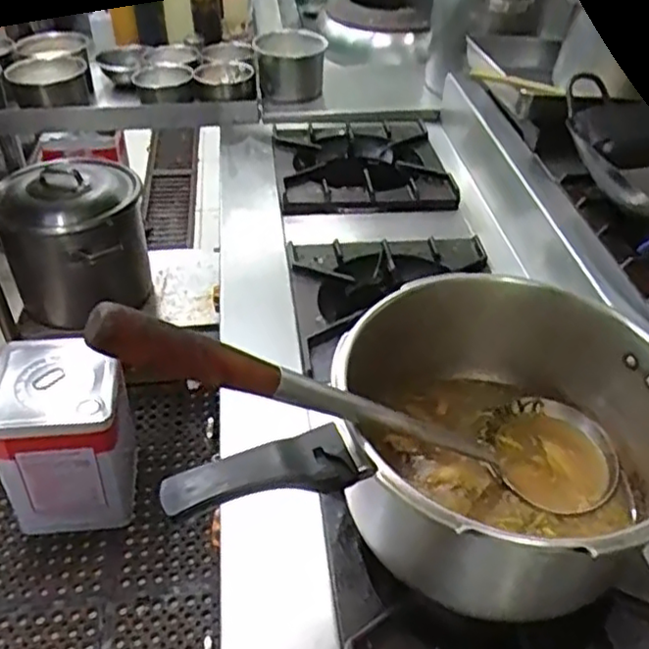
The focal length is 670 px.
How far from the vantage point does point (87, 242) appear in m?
1.622

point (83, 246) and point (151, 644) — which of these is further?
point (83, 246)

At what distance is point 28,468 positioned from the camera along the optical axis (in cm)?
132.4

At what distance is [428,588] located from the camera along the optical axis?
1.906 feet

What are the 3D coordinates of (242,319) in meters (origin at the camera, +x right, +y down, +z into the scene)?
(-0.198, -0.013, 1.624)

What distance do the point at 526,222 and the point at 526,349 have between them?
0.499m

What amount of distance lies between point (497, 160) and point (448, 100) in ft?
0.892

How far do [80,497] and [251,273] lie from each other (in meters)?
0.594

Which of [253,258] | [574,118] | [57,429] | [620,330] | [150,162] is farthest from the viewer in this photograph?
[150,162]

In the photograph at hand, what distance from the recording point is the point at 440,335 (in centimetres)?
68.5

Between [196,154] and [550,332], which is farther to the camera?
[196,154]

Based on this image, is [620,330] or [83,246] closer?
[620,330]

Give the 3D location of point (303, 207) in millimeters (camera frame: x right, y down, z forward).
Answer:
(-35, -197, 1130)

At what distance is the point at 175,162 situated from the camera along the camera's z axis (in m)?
2.524

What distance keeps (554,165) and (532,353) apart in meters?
0.472

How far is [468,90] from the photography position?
1211 mm

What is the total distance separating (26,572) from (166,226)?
1.449m

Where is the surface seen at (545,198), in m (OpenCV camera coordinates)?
(0.332, -0.189, 1.009)

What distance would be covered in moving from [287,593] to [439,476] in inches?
12.17

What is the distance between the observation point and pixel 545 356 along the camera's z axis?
0.684 metres

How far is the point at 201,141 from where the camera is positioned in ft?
9.006

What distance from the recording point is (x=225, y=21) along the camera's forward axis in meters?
1.469

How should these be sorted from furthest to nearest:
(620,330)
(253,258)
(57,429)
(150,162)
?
(150,162) > (253,258) > (57,429) > (620,330)
